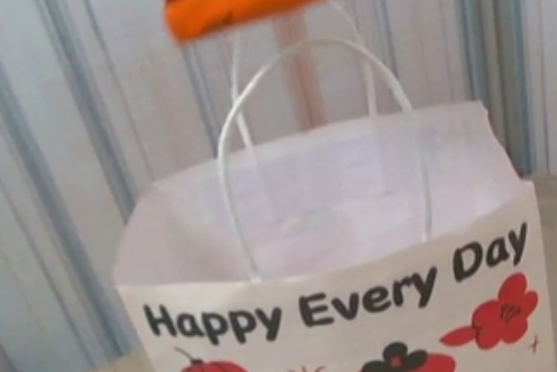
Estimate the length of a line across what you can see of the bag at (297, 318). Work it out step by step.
True span ≈ 19.5 cm
Opposite edges: (146, 351), (543, 265)
Span in the image = sqrt((543 - 146)^2 + (351 - 265)^2) = 406 px
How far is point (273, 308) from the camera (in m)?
0.298
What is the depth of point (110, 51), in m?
0.670
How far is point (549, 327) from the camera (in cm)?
35.3
